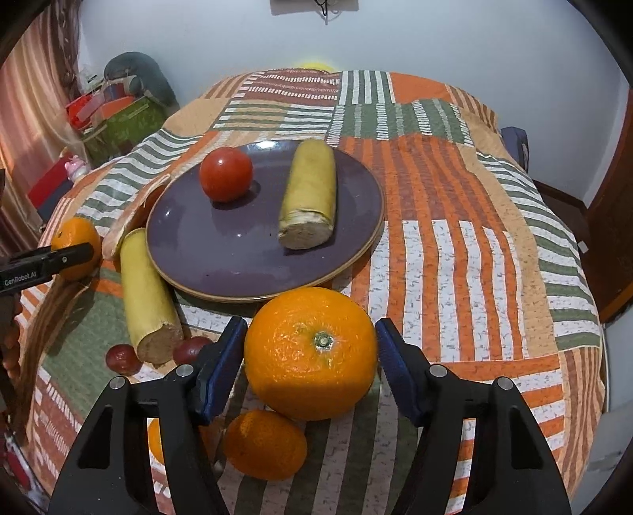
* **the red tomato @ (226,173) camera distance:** 176 millimeters
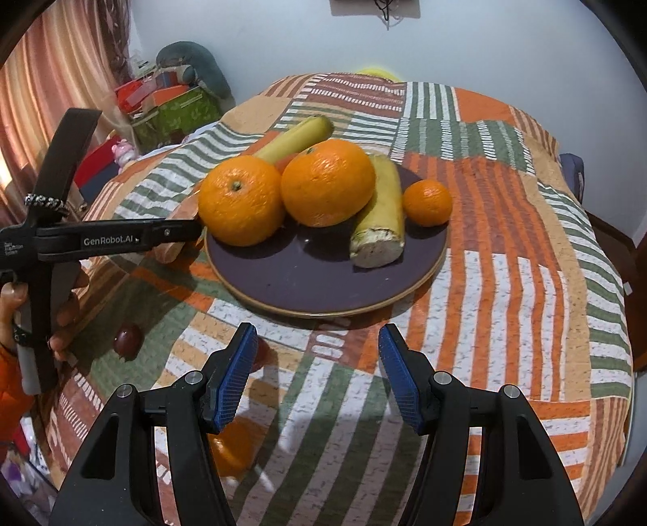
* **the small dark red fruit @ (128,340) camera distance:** 137 millimeters
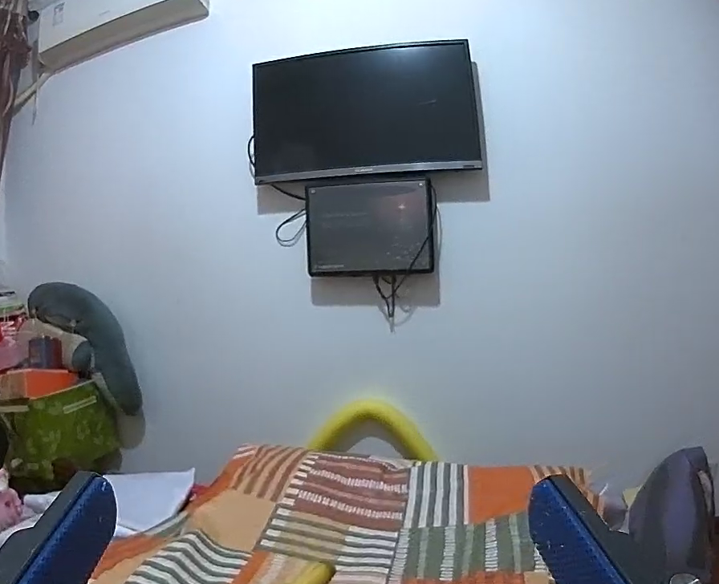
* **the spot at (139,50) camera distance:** 1724 millimeters
